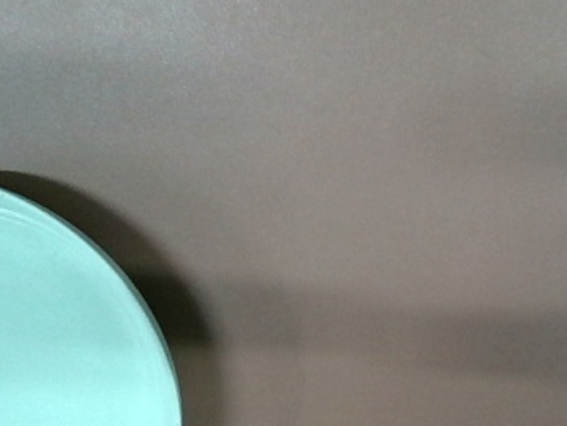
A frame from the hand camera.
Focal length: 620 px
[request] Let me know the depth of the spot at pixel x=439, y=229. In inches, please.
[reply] Around 10 inches.
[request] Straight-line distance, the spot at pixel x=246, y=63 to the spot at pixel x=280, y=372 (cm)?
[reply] Straight line: 14 centimetres.
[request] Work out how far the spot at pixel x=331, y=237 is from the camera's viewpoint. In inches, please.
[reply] Looks like 10 inches.
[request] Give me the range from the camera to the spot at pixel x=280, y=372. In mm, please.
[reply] 286 millimetres.
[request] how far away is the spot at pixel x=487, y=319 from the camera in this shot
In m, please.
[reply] The depth is 0.26 metres.
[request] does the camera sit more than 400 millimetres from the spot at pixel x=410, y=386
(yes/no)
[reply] No.
